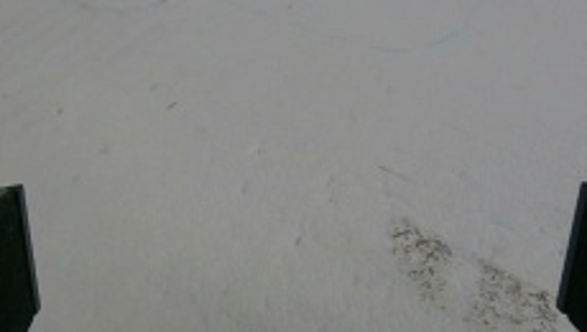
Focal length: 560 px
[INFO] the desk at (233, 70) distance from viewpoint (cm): 23.1
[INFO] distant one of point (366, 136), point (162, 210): point (366, 136)
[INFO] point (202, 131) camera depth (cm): 20.3
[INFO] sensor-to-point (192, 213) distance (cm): 17.5
